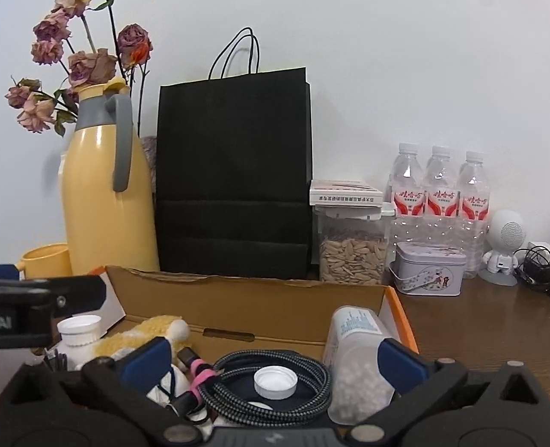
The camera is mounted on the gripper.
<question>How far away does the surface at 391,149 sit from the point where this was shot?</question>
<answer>53.2 cm or so.</answer>
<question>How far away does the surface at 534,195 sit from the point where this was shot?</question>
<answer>48.1 cm or so.</answer>
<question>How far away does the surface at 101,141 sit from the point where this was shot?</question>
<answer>36.9 cm or so.</answer>
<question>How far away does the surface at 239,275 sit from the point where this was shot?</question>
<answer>50.0 cm or so.</answer>
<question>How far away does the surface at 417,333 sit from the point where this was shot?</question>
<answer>32.6 cm or so.</answer>
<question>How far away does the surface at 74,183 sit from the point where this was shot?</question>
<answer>36.7 cm or so.</answer>
